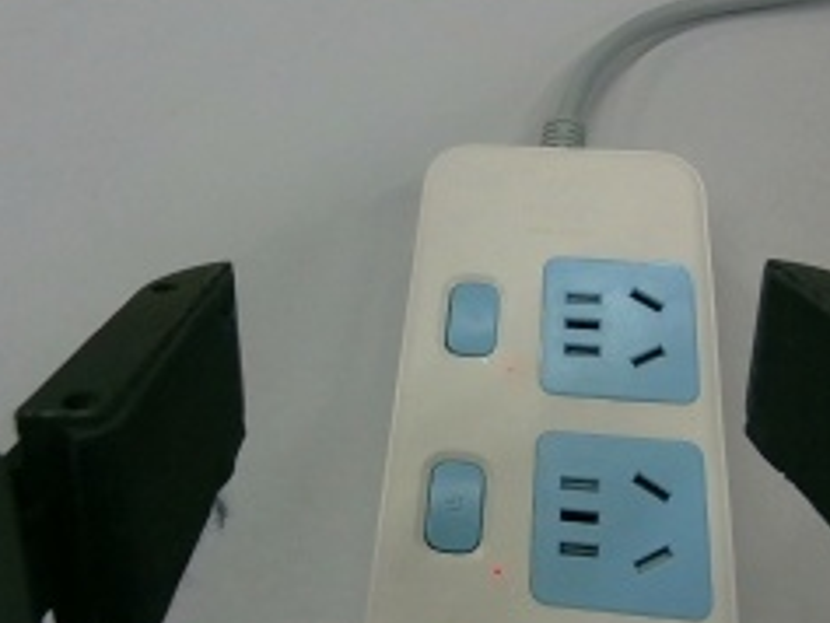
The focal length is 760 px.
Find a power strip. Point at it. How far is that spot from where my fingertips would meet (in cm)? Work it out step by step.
Where the fingertips would meet: at (502, 306), depth ≈ 11.4 cm
Power strip: at (555, 568), depth ≈ 14.8 cm
Forward = object depth - fingertip depth = 14.8 - 11.4 = 3.4 cm
Right of the fingertips ≈ 1.3 cm
Down from the fingertips ≈ 5.4 cm
Total distance = √(forward² + right² + down²) = √(3.4² + 1.3² + 5.4²) = 6.5 cm
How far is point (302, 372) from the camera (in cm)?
20.4
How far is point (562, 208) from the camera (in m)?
0.188
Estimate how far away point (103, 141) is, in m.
0.250
